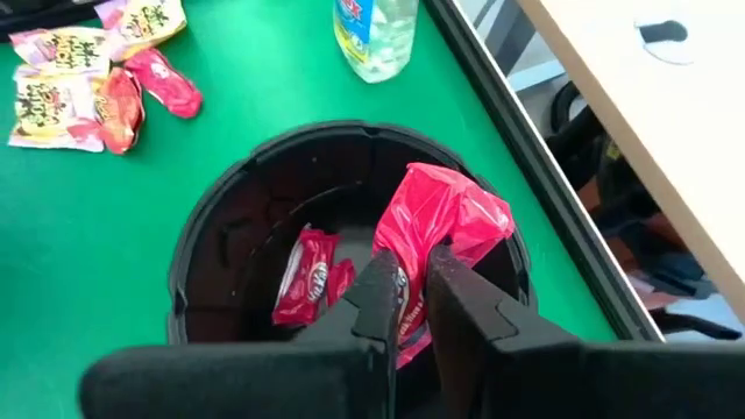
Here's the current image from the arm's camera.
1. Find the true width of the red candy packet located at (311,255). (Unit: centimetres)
Close to 3.1 cm.
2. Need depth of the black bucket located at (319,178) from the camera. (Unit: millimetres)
It's 251 mm away.
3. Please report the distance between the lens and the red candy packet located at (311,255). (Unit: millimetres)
It's roughly 286 mm from the lens.
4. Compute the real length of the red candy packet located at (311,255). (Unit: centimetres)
Approximately 7.1 cm.
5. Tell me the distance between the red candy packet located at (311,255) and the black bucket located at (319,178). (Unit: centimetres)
It's about 6.6 cm.
